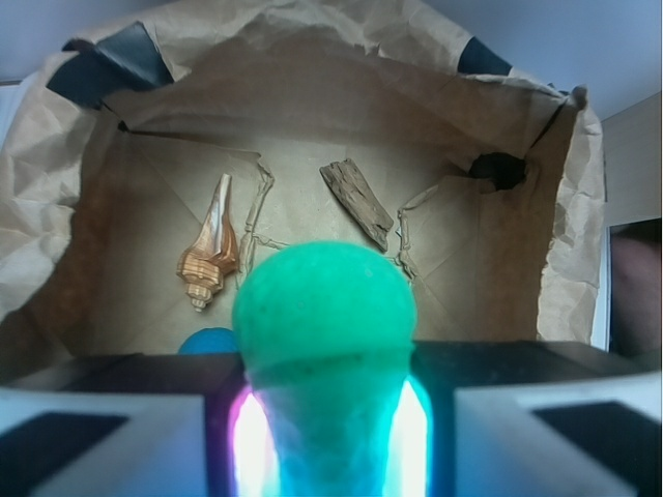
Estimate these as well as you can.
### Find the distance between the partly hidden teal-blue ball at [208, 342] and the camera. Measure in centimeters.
Around 18.5 centimetres

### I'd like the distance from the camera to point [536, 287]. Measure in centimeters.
Around 12.7 centimetres

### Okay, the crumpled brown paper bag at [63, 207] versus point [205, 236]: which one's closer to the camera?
The crumpled brown paper bag at [63, 207]

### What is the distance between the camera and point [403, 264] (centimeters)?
Around 23.4 centimetres

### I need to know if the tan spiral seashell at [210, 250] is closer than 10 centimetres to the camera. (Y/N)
N

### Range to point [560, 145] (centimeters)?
Around 12.5 centimetres

